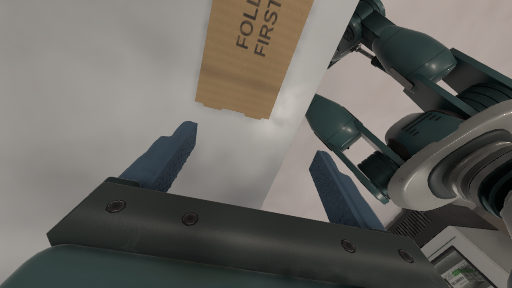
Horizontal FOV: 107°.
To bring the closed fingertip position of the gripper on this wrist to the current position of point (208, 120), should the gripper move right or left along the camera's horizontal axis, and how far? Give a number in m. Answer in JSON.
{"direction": "left", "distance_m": 0.054}

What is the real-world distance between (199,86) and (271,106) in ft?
0.262

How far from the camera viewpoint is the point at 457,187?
1.184ft

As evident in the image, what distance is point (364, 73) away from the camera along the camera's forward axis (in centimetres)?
117.1

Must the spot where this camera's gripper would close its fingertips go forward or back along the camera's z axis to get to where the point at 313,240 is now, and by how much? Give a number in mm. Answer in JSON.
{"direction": "back", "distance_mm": 93}

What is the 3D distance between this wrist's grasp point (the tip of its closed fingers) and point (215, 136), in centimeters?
9.0

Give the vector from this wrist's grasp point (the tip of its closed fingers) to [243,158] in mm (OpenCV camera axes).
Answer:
(-17, 16, 98)

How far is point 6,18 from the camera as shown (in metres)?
0.147

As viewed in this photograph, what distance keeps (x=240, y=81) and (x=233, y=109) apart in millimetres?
31

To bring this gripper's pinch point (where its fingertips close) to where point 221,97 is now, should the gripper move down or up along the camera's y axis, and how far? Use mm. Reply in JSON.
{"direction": "up", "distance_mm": 52}

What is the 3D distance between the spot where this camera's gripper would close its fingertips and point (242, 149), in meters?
0.093

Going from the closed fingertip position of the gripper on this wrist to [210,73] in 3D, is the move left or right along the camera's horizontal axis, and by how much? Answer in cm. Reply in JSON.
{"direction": "left", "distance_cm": 4.5}

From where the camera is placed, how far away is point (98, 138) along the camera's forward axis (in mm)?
207

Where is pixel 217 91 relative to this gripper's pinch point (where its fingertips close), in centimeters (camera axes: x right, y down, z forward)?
(-4.0, -5.7, 4.5)

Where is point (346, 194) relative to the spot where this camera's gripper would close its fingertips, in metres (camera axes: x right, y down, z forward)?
(0.051, 0.026, -0.044)

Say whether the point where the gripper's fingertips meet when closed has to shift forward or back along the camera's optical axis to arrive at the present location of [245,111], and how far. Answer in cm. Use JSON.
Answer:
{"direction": "forward", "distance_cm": 6.2}

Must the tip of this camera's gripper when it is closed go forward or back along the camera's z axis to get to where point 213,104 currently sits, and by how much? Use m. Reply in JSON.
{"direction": "forward", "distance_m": 0.052}

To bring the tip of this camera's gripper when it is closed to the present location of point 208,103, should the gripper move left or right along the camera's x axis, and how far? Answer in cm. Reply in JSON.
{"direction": "left", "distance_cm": 5.1}

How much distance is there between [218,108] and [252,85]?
44 millimetres

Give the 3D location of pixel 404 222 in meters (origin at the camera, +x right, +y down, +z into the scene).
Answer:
(1.556, 0.823, 2.001)
